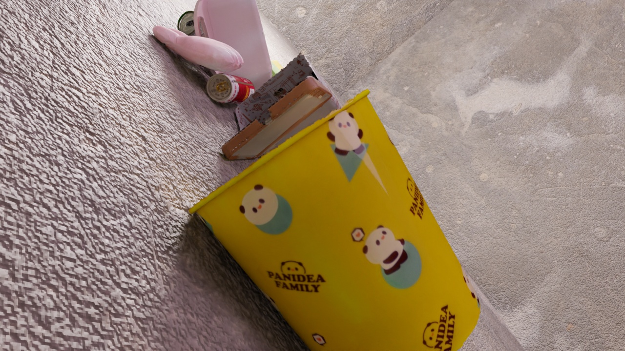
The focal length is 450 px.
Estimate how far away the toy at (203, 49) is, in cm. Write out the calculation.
Endpoints: (152, 32), (243, 62)
True size ≈ 17.3 cm
Apparent size = sqrt((243 - 152)^2 + (62 - 32)^2) = 96 px
Distance from the camera = focal length * true size / apparent size = 450 * 17.3 / 96 = 81.1 cm
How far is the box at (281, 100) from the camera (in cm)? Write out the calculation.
Endpoints: (224, 156), (323, 80)
True size ≈ 21.6 cm
Apparent size = sqrt((323 - 224)^2 + (156 - 80)^2) = 125 px
Distance from the camera = focal length * true size / apparent size = 450 * 21.6 / 125 = 77.8 cm
